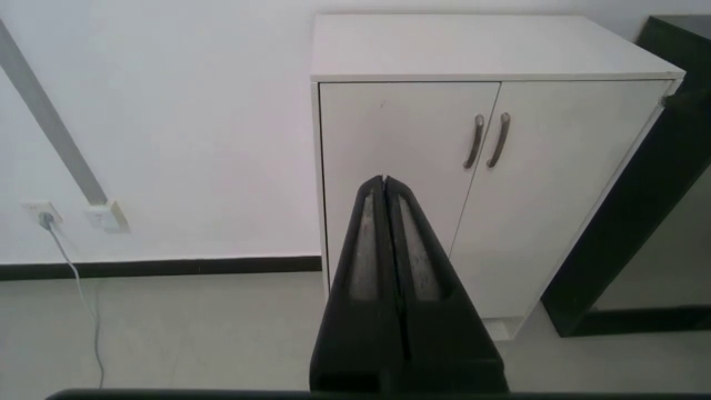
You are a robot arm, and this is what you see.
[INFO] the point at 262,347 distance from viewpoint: 109 centimeters
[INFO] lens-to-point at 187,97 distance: 83 centimeters
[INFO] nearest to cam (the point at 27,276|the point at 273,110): the point at 273,110
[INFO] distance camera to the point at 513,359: 109 centimeters
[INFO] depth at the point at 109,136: 88 centimeters
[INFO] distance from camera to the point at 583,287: 101 centimeters
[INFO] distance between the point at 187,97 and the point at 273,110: 20 centimeters
